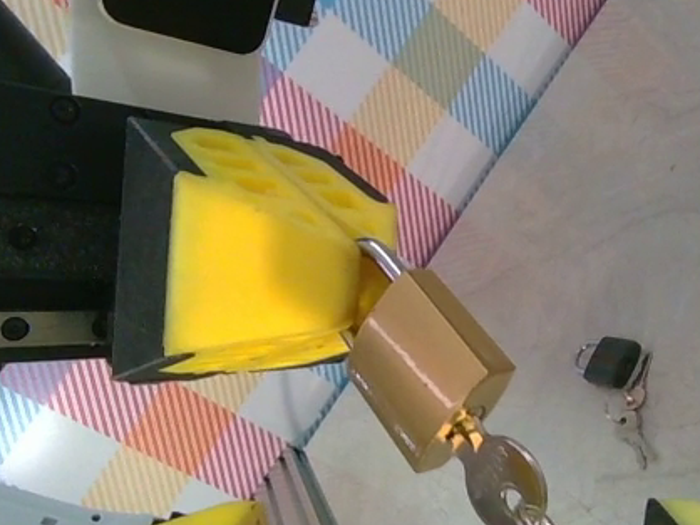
If the small black padlock near 608,361 were pushed directly toward the centre of the photo, which way would it move in the image, right or left? Answer: Left.
If the small black padlock near 608,361 is ranked as more distant from the camera than the brass padlock near 429,368, is that ranking correct or wrong? Answer: Correct.
Counting the brass padlock near 429,368 and the small black padlock near 608,361, how many lie further right in the image than the small black padlock near 608,361: one or none? Answer: None.
If depth keying removed only the more distant of the small black padlock near 608,361 and the silver key near 504,482, would the silver key near 504,482 stay in the picture? Answer: Yes.
If this photo were printed on thin paper and viewed from the back against a light, which side would the silver key near 504,482 be on, left or right? Answer: Left.
If something struck the silver key near 504,482 on its right as seen in the photo, would the silver key near 504,482 move toward the middle or the edge of the frame? Answer: The middle.
